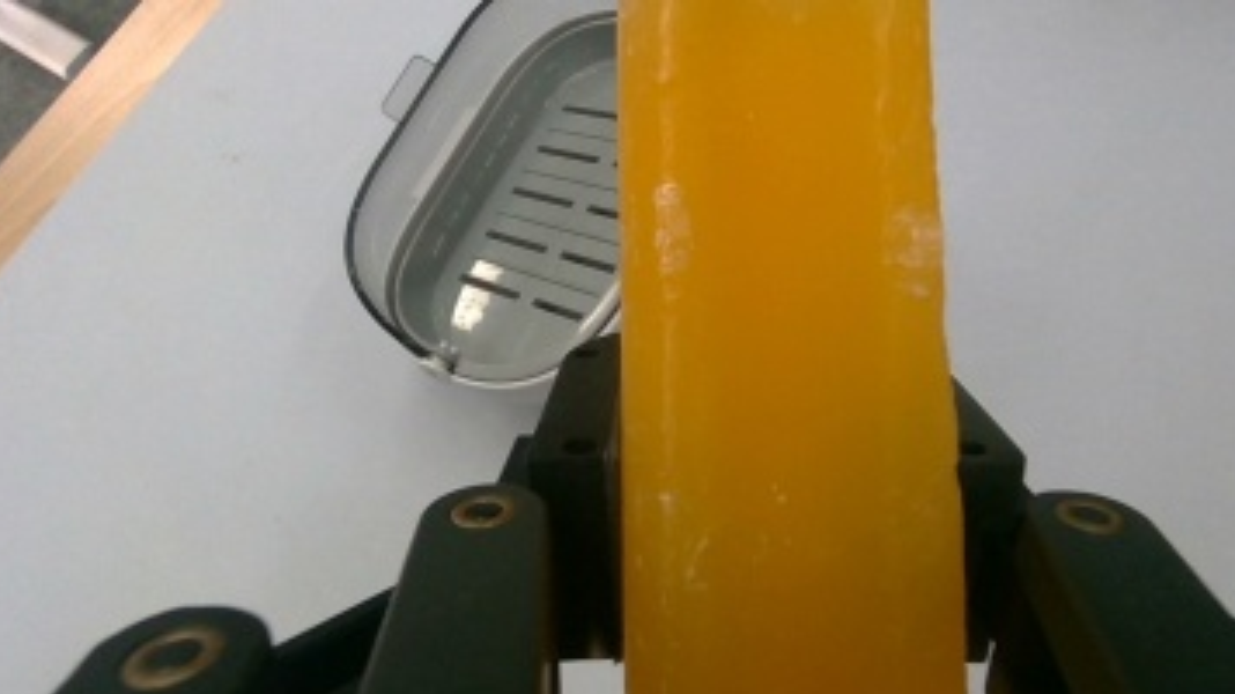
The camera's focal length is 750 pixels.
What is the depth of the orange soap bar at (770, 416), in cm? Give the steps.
Real size ≈ 3.4 cm
Edges: (622, 420), (951, 412)
Size in the image = √((951 − 622)² + (420 − 412)²) = 329 px
Depth = focal length × real size / size in the image = 750 × 3.4 / 329 = 7.8 cm
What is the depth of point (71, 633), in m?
0.244
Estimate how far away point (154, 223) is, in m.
0.284
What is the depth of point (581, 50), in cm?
24.1
